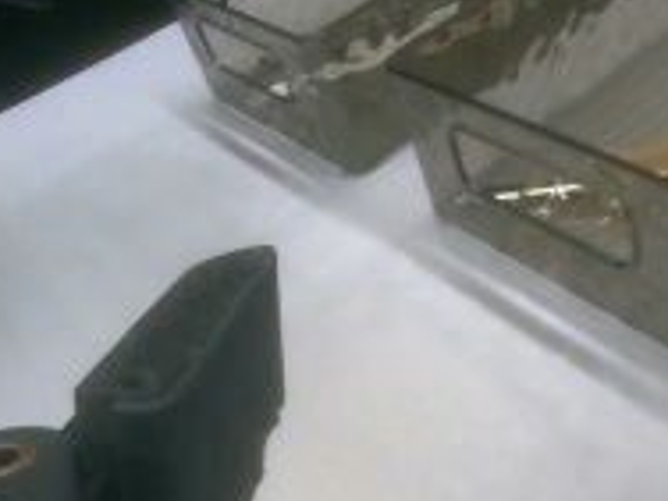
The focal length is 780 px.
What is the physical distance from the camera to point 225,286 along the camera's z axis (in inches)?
3.54

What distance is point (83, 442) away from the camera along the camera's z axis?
2.85 inches

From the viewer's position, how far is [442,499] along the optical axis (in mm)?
239

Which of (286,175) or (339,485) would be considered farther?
(286,175)

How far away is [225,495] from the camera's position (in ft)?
0.265

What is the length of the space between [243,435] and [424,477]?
174 mm

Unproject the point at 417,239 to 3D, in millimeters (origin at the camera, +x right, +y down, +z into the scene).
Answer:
(37, -4, 331)

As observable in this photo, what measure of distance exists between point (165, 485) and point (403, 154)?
0.320 meters

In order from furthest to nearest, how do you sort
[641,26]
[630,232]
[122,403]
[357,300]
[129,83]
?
[129,83] → [641,26] → [357,300] → [630,232] → [122,403]

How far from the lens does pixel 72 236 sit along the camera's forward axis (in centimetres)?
41.1

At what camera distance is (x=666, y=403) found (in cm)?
23.6

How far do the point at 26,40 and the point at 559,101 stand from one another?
0.975m

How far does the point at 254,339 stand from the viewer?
8.9 cm

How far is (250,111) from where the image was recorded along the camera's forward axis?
438mm

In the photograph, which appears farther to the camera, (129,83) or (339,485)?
(129,83)

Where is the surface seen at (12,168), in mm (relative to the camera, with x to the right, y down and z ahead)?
(-184, -48, 481)

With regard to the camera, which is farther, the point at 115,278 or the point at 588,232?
the point at 115,278

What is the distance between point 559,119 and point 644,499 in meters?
0.198

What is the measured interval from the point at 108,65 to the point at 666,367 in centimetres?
43.5

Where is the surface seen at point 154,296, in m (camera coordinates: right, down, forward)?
(-0.077, 0.021, 0.357)

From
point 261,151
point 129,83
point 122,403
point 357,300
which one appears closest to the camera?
point 122,403

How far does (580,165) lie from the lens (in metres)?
0.225

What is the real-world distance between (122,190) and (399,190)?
0.518 ft
